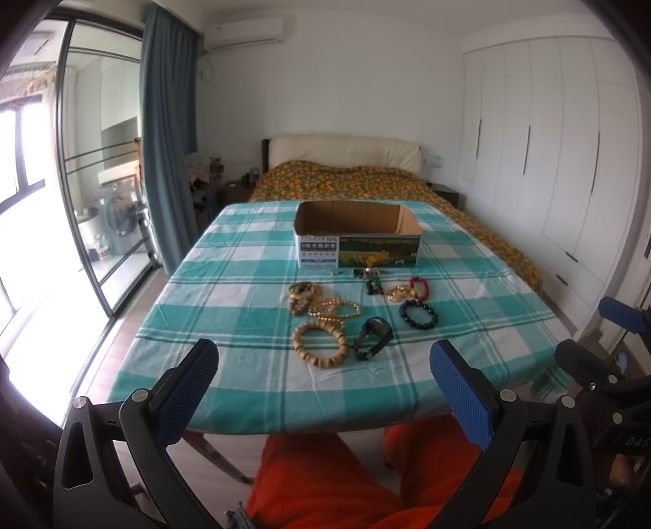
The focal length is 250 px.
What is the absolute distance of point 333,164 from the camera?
8.080 ft

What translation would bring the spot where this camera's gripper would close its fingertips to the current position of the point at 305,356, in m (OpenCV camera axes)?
(-0.025, 0.090, 0.215)

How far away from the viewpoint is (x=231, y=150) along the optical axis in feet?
8.13

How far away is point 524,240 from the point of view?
5.834 ft

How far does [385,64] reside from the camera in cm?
206.9

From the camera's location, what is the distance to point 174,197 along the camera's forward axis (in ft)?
5.57

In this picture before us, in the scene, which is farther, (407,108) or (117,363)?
(407,108)

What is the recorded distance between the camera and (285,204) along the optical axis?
0.97 meters

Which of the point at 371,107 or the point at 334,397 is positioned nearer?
the point at 334,397

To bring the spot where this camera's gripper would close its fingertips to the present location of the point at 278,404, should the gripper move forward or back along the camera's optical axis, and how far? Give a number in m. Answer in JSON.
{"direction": "forward", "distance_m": 0.154}

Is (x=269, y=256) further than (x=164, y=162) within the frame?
No

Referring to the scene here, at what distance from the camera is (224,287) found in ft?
1.63

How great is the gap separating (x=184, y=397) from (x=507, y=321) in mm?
537

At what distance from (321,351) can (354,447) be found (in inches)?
27.87

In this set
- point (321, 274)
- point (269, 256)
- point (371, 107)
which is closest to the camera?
point (321, 274)

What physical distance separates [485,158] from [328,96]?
1857mm

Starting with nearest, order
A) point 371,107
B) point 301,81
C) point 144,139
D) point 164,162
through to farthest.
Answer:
point 144,139
point 164,162
point 301,81
point 371,107

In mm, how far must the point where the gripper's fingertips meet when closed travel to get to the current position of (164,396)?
85

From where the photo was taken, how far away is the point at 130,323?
1369 mm

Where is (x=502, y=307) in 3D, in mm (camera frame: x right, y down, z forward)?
(387, 81, 438)

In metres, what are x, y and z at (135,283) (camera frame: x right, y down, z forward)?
(-1.580, 0.117, 1.683)

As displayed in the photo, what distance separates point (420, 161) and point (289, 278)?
266.8cm

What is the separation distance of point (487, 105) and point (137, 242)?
3870mm

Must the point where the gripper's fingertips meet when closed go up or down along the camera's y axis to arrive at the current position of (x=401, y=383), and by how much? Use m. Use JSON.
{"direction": "down", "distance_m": 0.122}

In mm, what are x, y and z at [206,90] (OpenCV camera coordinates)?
(-1308, -2002, 2067)

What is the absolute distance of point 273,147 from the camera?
2.40 m

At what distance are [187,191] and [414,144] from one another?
2411 mm
